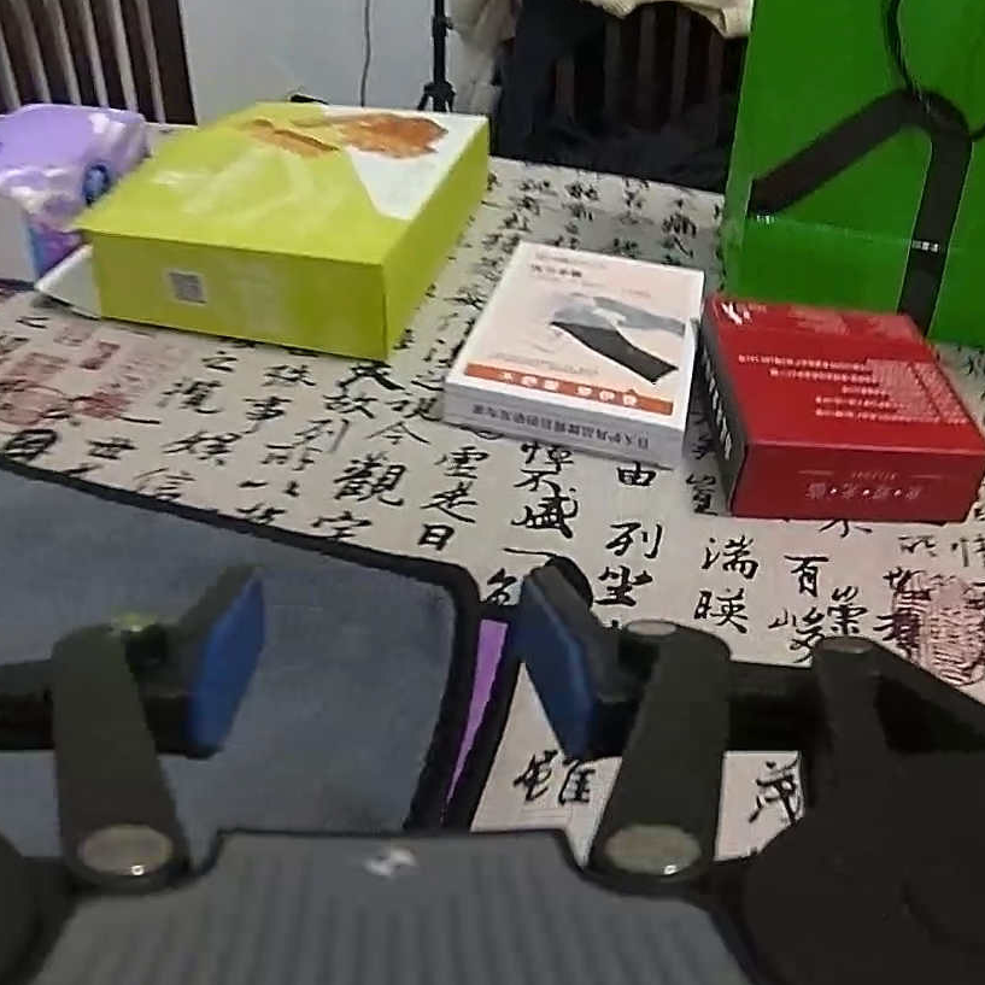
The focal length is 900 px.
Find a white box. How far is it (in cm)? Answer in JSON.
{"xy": [578, 355], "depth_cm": 36.8}
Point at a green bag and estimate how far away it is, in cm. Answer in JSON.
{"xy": [922, 62], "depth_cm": 35.0}
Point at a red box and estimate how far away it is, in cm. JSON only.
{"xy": [838, 422], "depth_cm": 30.9}
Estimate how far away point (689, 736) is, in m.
0.071
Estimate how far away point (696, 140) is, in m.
1.245
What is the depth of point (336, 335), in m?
0.403
